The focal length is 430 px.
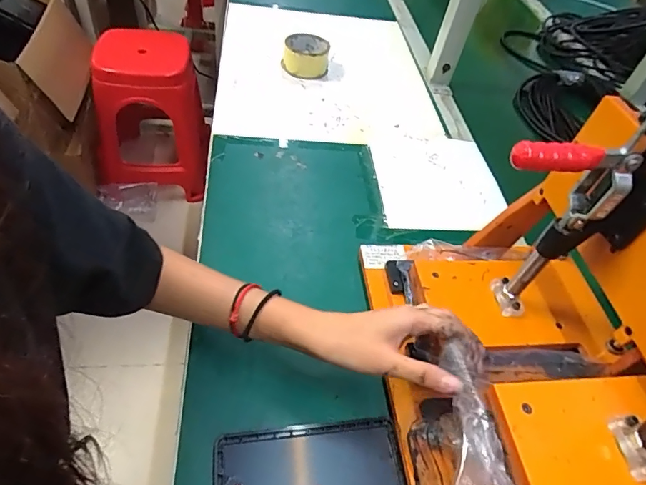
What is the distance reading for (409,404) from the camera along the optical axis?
404 millimetres

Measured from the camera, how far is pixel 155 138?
1779 millimetres

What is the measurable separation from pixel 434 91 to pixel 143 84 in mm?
882

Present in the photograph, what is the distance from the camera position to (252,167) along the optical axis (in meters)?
0.634

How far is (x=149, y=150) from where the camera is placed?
1714 millimetres

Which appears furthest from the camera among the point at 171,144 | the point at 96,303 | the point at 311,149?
the point at 171,144

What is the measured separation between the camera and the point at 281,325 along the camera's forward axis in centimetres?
36.1

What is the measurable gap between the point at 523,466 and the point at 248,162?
19.97 inches

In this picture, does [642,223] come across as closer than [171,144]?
Yes

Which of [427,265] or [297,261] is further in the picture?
[297,261]

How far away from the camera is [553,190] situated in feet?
1.460

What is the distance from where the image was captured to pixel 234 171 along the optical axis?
24.56 inches

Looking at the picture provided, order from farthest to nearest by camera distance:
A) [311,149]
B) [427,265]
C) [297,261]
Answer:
[311,149], [297,261], [427,265]

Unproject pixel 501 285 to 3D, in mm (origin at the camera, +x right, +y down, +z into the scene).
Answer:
(187, 45, 452)

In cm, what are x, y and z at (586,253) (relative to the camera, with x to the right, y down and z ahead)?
(23.3, 1.0, 38.1)

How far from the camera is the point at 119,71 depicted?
4.155ft

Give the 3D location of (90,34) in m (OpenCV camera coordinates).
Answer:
(-0.770, -0.687, 1.424)

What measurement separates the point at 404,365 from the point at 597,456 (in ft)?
0.462

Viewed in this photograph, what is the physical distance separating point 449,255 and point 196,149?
116.8cm

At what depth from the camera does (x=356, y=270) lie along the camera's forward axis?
53.0 cm

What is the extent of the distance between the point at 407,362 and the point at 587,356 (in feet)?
0.698

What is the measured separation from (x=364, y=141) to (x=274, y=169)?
0.565 feet

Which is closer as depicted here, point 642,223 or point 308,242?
point 642,223
